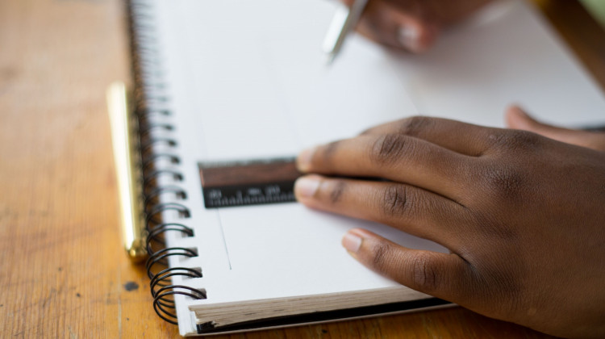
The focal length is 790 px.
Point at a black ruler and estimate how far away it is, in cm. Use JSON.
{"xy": [248, 182], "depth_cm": 38.7}
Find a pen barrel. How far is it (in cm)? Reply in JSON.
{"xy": [127, 171], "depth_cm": 39.2}
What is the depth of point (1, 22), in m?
0.481
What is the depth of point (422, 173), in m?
0.355
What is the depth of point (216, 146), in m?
0.405
